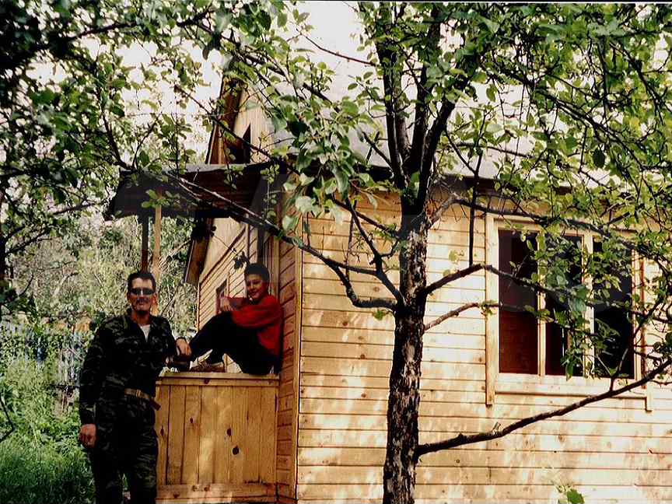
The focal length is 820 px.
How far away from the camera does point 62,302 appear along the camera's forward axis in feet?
59.5

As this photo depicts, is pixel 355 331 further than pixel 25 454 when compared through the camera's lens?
No

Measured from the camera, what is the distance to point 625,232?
29.7 feet

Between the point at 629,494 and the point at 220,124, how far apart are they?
5.95 metres

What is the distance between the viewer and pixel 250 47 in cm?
571

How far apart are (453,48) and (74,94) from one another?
245 cm

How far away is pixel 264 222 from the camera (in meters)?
5.71

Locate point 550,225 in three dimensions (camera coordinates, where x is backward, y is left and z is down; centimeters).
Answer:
(-604, -157, -20)

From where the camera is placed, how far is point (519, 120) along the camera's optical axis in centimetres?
492

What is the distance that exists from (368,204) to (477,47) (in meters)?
3.67

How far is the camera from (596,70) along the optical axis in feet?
19.5

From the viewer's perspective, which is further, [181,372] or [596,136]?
[181,372]

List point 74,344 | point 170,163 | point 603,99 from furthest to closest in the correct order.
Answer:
point 74,344, point 170,163, point 603,99

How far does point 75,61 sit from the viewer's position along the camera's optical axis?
556 centimetres

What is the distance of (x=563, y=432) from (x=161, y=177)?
501 centimetres

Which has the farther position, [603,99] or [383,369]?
[383,369]

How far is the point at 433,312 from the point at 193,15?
4114 mm

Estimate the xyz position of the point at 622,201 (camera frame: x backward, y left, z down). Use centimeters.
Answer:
(-642, -223, -39)

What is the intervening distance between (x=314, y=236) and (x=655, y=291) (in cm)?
321

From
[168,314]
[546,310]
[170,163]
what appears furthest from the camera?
[168,314]

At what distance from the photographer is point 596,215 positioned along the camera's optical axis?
256 inches

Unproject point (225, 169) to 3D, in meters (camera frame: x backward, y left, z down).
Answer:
(-7.71, 1.03, -0.77)

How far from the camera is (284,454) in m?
7.82
